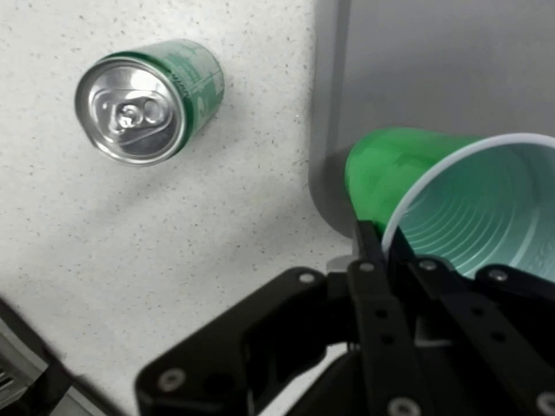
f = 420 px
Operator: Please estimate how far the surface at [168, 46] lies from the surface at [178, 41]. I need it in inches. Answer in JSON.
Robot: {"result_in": 1.2}
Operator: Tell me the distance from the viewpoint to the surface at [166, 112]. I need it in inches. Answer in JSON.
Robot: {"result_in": 8.2}
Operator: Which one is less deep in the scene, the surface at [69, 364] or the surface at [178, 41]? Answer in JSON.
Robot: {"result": "surface at [178, 41]"}
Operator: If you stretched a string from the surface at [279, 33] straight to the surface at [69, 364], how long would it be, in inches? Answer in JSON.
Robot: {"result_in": 15.2}
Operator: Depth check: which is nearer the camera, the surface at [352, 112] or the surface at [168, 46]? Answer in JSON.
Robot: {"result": "surface at [168, 46]"}
